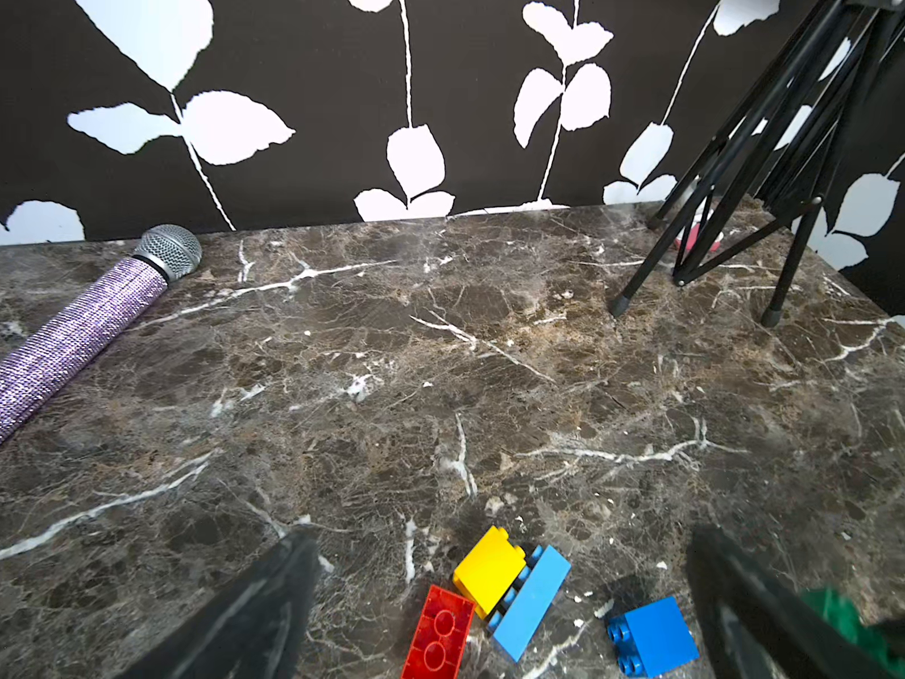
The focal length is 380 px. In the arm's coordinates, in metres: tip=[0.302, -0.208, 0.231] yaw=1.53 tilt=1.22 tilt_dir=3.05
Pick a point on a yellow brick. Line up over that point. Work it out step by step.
Yellow brick: pixel (484, 575)
Where the gripper would land: (453, 644)
Offset right in the picture: about 0.017 m
Offset up in the picture: about 0.033 m
Picture right, in the arm's axes = (cos(yaw), sin(yaw)) = (cos(1.53), sin(1.53)) = (0.041, 0.999)
Picture up, in the arm's axes = (-sin(yaw), cos(yaw)) = (-0.999, 0.041)
Move = offset right * picture right + offset up * picture up = 0.017 * (0.041, 0.999) + 0.033 * (-0.999, 0.041) = (-0.032, 0.018) m
Target = tip + move = (0.302, -0.208) + (-0.032, 0.018) = (0.270, -0.190) m
Distance to move = sqrt((-0.032)^2 + 0.018^2) = 0.037 m
Lined up already (within 0.02 m)? 0.037 >= 0.02, so no
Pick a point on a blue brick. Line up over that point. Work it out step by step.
Blue brick: pixel (651, 634)
Where the gripper would land: (453, 644)
Offset right in the picture: about 0.125 m
Offset up in the picture: about 0.004 m
Picture right, in the arm's axes = (cos(yaw), sin(yaw)) = (cos(1.53), sin(1.53)) = (0.041, 0.999)
Picture up, in the arm's axes = (-sin(yaw), cos(yaw)) = (-0.999, 0.041)
Move = offset right * picture right + offset up * picture up = 0.125 * (0.041, 0.999) + 0.004 * (-0.999, 0.041) = (0.001, 0.125) m
Target = tip + move = (0.302, -0.208) + (0.001, 0.125) = (0.303, -0.083) m
Distance to move = sqrt(0.001^2 + 0.125^2) = 0.125 m
Lined up already (within 0.02 m)? 0.125 >= 0.02, so no
